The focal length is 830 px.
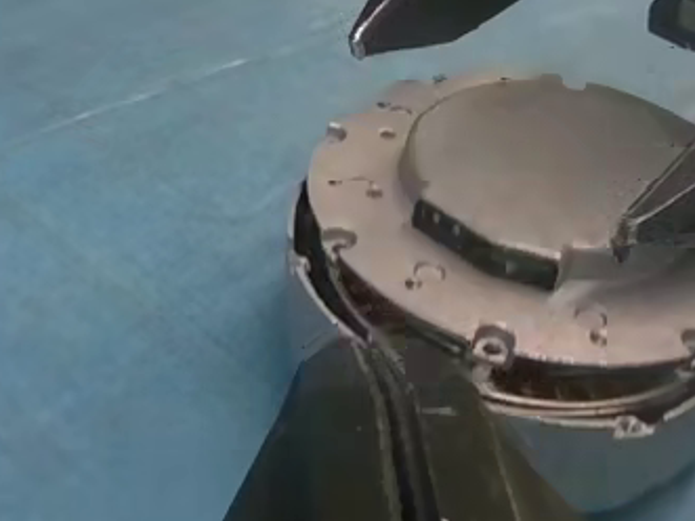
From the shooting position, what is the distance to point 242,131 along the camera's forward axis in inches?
10.18

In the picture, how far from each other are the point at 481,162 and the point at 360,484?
0.325 ft

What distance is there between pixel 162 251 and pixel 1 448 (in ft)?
0.226

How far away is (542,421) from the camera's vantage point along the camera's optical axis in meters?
0.130

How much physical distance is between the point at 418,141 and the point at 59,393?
9.0cm

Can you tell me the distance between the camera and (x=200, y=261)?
207mm

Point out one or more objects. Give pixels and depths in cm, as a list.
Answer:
- squat silver motor housing (649, 440): 13.5 cm

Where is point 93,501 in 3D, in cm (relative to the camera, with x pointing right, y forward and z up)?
(-4.7, 14.9, -4.5)

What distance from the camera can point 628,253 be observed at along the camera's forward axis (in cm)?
14.0

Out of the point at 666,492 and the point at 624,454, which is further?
the point at 666,492

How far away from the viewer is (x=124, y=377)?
0.174 m

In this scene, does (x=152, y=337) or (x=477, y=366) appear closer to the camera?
(x=477, y=366)

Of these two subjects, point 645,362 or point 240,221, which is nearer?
point 645,362

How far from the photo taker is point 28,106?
260 mm

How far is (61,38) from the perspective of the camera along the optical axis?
0.998 ft

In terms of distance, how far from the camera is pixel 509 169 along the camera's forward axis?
6.15 inches

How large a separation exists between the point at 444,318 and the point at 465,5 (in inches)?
3.28

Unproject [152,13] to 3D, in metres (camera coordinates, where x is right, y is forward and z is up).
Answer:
(-0.078, 0.328, 0.099)
